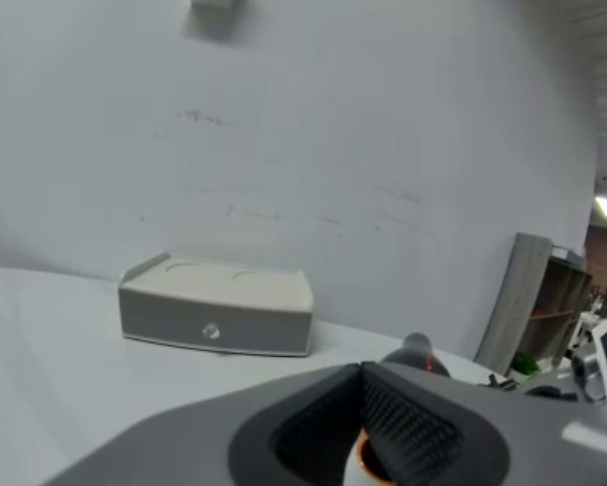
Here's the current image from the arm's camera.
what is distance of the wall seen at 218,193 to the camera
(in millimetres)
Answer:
Roughly 404 mm from the viewpoint.
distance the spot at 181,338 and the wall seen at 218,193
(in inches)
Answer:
9.6 in
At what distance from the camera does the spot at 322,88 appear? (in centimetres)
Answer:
Depth: 39.9 cm.
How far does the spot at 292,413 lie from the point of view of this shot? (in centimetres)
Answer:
The spot at 292,413 sits about 6.4 cm away.
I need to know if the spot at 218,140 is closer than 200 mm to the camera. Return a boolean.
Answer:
False
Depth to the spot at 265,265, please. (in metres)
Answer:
I'd say 0.443 m.
